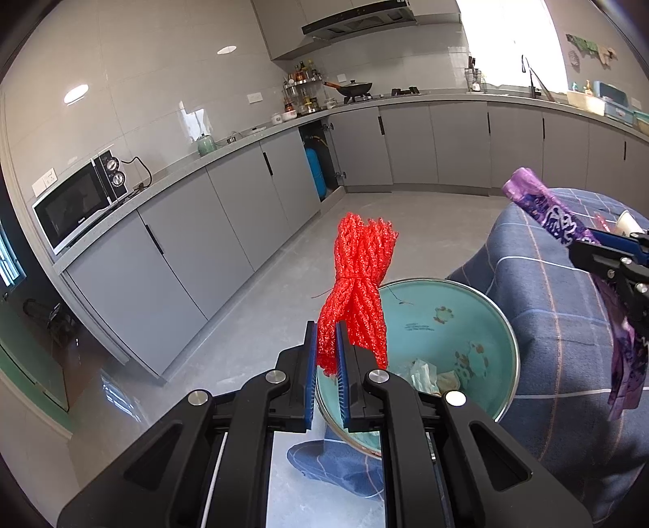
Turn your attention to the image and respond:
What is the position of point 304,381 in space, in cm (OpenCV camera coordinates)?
(-0.7, 3.9, 7.8)

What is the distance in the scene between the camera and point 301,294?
4.237 feet

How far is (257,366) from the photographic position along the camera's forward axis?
980 mm

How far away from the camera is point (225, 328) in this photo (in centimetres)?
121.0

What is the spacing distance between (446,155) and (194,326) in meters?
1.947

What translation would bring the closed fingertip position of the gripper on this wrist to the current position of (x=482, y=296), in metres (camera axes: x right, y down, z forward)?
(0.186, 0.000, 0.124)

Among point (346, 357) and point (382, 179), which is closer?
point (346, 357)

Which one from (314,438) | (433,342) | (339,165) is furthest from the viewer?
(339,165)

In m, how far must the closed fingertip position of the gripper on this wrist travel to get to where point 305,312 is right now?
1.065

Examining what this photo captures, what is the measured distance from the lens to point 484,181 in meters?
1.515

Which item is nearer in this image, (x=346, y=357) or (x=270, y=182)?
(x=346, y=357)

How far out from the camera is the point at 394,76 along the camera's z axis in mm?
1742

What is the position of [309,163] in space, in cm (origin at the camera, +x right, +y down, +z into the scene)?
(-12.3, -79.8, 182.7)

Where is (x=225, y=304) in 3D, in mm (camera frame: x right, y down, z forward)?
(-533, 198, 1262)

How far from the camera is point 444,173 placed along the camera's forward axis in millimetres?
1658

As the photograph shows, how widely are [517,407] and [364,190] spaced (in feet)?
6.957

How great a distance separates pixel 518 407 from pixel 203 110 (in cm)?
212.1

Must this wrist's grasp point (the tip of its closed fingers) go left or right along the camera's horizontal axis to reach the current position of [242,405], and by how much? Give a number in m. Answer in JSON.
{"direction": "left", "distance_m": 0.023}

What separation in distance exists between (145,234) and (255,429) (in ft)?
3.502

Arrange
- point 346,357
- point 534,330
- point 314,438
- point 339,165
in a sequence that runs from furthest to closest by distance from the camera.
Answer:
point 339,165 > point 314,438 > point 534,330 > point 346,357

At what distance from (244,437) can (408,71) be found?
2.528 m

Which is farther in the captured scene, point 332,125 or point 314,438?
point 332,125

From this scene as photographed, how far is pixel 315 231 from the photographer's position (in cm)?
178.7

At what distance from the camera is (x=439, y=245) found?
131.4 centimetres

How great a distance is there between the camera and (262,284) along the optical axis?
1.430 meters

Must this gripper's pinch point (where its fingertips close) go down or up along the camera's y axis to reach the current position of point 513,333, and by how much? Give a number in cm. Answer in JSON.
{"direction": "down", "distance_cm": 3.5}

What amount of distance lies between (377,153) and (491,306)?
1861 millimetres
